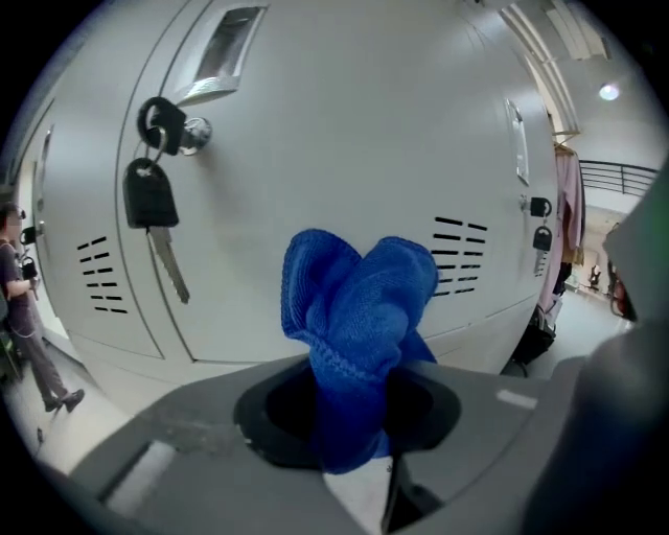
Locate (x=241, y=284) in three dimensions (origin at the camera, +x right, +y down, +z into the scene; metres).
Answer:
(-0.053, 0.008, 0.081)

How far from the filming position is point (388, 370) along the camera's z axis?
7.6cm

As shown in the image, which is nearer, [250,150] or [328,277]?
[250,150]

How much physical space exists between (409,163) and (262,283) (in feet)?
0.36

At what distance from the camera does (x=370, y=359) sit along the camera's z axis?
72 mm

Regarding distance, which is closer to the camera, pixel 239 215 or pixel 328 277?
pixel 239 215

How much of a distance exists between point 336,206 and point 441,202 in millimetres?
71

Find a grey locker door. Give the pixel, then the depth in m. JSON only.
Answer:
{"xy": [344, 137], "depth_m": 0.067}

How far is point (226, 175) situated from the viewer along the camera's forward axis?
62 mm

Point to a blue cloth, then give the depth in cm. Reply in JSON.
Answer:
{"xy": [360, 312], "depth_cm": 8.2}

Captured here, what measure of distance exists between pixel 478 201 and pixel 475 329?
5.61 inches

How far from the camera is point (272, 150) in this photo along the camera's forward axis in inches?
2.49

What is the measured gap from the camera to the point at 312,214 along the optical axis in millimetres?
77

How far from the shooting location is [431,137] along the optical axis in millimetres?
74

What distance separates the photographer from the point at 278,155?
6.5 cm

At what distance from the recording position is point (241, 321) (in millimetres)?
87

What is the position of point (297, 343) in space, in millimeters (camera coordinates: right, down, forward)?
(-27, 50, 100)

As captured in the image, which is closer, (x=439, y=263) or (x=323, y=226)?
(x=323, y=226)

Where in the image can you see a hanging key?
[145,199]

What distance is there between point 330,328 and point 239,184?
3.48 inches
